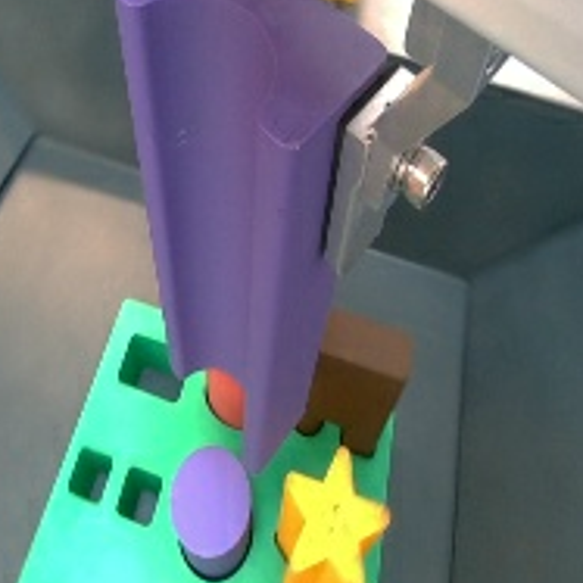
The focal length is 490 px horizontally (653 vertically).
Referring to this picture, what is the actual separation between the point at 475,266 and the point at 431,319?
0.193ft

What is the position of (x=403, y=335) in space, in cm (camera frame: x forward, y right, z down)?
(29.4, 6.5, 1.9)

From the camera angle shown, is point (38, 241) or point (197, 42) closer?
point (197, 42)

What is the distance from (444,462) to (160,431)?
0.765 ft

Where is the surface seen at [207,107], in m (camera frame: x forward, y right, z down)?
(0.134, -0.024, -0.039)

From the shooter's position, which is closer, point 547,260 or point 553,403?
point 553,403

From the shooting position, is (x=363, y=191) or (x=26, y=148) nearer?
(x=363, y=191)

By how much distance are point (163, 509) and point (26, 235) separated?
0.279m

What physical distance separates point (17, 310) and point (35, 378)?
61 millimetres

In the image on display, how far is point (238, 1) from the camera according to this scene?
0.115m

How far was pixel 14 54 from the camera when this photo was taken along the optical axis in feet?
1.551

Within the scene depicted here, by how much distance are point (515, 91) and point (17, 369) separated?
0.459 meters

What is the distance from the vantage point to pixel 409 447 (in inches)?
16.77

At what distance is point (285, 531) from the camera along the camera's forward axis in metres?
0.301

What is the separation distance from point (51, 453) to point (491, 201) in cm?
41.3

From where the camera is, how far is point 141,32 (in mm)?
116

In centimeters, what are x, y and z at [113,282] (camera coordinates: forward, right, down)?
(46.5, -17.5, -0.7)

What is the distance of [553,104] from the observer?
1.270 ft

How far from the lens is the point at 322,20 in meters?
0.115

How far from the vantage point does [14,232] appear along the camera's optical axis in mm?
478

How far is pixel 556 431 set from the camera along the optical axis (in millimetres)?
374

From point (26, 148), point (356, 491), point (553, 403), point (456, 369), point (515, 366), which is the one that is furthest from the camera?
point (26, 148)

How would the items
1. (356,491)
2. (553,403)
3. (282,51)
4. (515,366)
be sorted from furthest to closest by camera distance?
(515,366) > (553,403) > (356,491) > (282,51)
